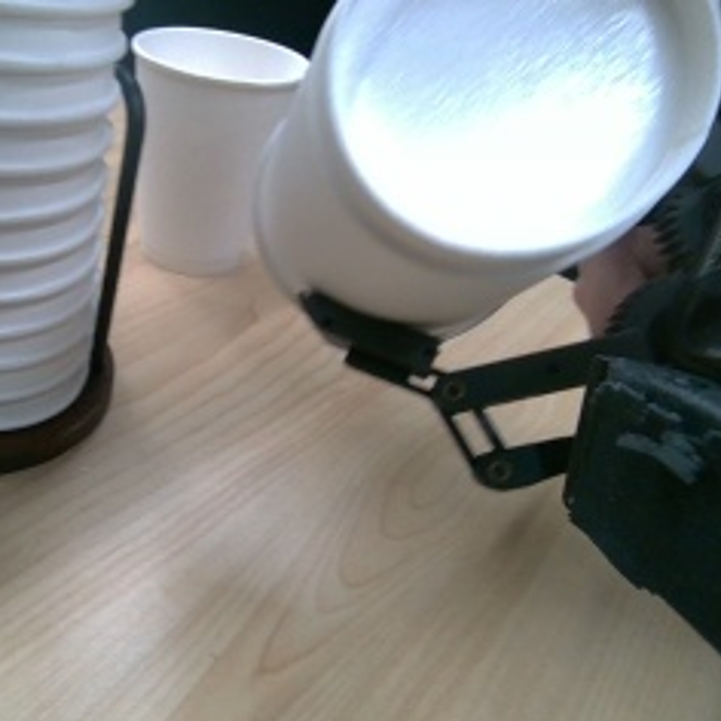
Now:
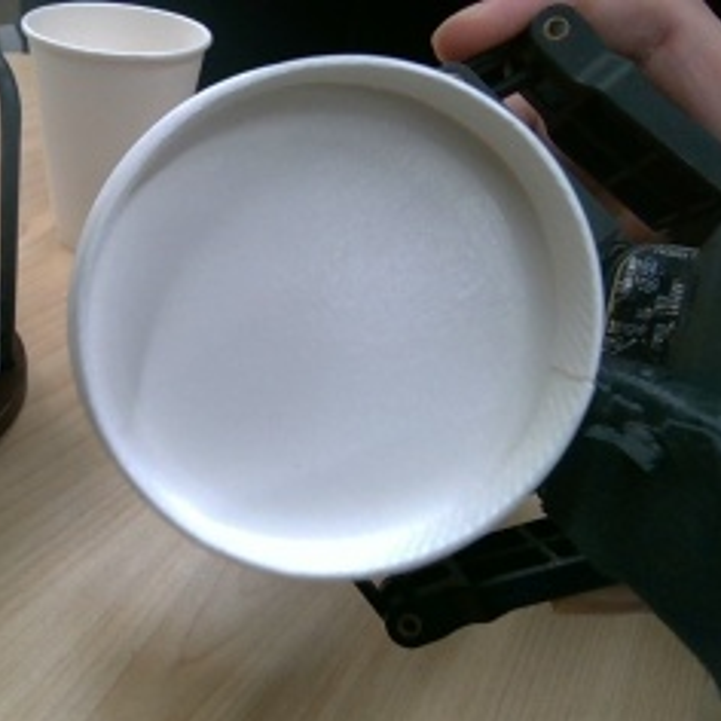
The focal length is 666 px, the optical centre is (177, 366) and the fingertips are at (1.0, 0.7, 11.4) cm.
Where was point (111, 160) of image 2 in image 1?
[205, 180]
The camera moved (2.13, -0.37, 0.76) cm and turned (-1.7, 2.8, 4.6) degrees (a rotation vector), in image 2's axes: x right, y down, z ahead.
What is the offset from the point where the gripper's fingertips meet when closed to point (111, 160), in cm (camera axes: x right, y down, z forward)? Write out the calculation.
In image 1: (205, 180)
Lens distortion: small
Corrected for the turn = (205, 180) rotated by (1.7, -2.8, -4.6) degrees = (157, 158)
Parallax in x = 157 - 111 = 46 px
Pixels from centre = 157 - 177 = -20 px
Depth = (focal length * move right - pixels from centre * move ahead) / parallax = (666 * 2.13 - (-20) * 0.76) / 46 = (1418.58 - (-15.2)) / 46 = 1433.78 / 46 = 31.2 cm
Right of the camera = (x - centre x) * depth / focal length = (111 - 177) * 31.2 / 666 = -3.1 cm
Down from the camera = (y - centre y) * depth / focal length = (160 - 366) * 31.2 / 666 = -9.7 cm
Offset = (right, down, depth) - fingertips = (-3.1, -9.7, 31.2) - (1.0, 0.7, 11.4) = (-4.1, -10.4, 19.8) cm
Would the fingertips close on that exact spot? no
